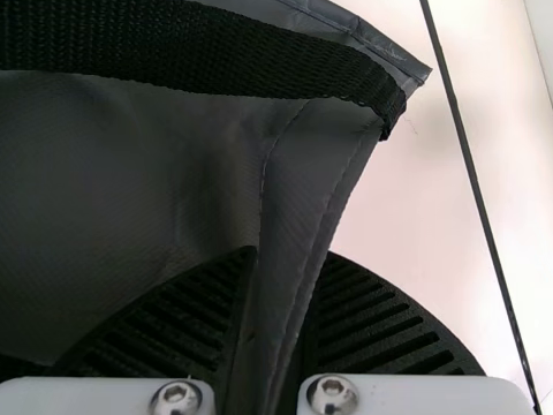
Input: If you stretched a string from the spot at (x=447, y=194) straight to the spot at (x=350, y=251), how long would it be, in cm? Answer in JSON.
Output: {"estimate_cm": 17.3}
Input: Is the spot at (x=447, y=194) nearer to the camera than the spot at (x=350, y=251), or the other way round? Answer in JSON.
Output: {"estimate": "spot at (x=350, y=251)"}
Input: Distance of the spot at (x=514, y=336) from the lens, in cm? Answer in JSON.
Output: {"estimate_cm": 54.4}
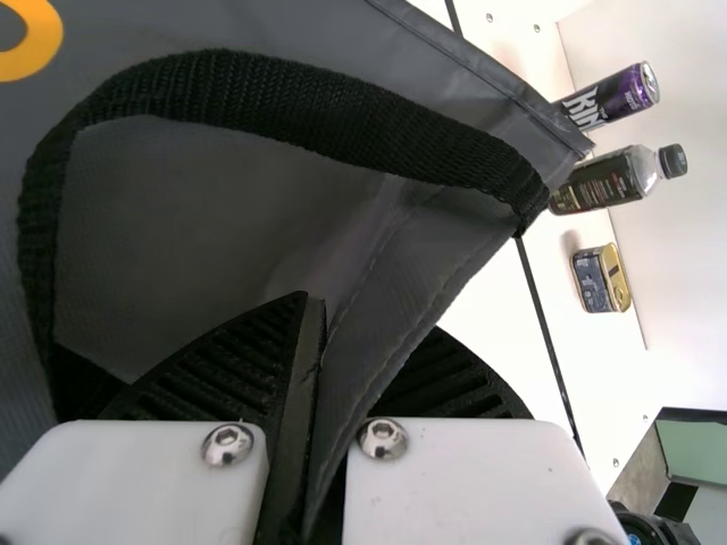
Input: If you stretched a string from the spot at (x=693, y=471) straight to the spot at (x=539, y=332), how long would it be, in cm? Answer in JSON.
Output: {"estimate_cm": 225.5}
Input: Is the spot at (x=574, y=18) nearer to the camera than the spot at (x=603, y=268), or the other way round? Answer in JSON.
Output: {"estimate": "spot at (x=603, y=268)"}
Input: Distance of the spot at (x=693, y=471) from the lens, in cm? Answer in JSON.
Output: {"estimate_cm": 212.0}
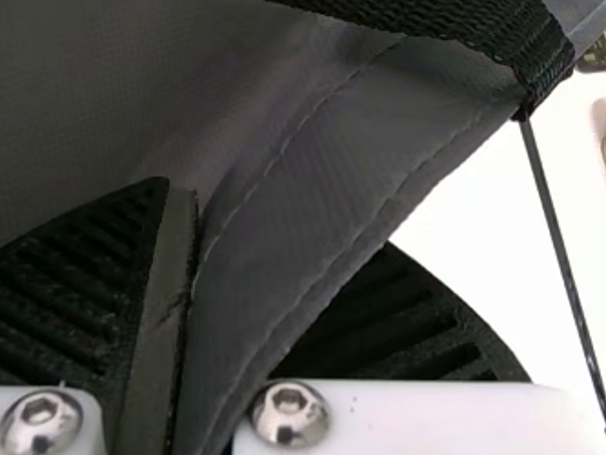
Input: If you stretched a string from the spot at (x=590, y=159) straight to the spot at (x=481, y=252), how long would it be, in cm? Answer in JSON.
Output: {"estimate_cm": 19.3}
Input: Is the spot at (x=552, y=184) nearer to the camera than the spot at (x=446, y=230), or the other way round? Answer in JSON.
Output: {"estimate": "spot at (x=446, y=230)"}
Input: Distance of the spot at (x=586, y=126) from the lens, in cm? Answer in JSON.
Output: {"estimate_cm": 66.0}
